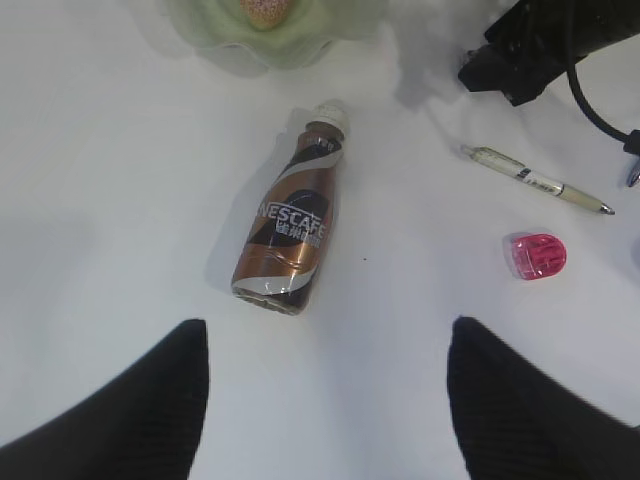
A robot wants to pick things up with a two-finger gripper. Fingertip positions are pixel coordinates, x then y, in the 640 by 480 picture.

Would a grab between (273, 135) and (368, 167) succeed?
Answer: No

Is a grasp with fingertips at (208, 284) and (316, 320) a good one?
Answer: No

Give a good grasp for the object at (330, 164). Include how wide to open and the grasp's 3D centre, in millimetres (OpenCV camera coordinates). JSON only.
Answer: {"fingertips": [[254, 186], [345, 219]], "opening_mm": 76, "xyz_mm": [-16, -16, 384]}

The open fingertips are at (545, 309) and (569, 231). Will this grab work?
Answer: No

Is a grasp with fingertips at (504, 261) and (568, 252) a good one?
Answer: Yes

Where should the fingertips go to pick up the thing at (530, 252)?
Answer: [[536, 291], [538, 226]]

